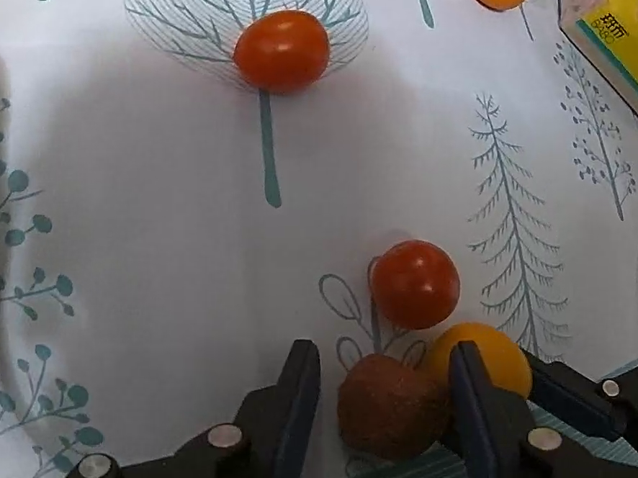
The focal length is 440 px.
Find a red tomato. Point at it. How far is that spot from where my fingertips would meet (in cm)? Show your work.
Where the fingertips would meet: at (376, 358), depth ~ 13.1 cm
Red tomato: at (414, 283), depth ~ 13.0 cm
Forward = object depth - fingertip depth = 13.0 - 13.1 = -0.1 cm
Right of the fingertips ~ 1.1 cm
Down from the fingertips ~ -2.3 cm
Total distance = sqrt(forward**2 + right**2 + down**2) = sqrt((-0.1)**2 + 1.1**2 + (-2.3)**2) = 2.6 cm
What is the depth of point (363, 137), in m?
0.16
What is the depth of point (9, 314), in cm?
8.5
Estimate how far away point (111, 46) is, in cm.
11.3
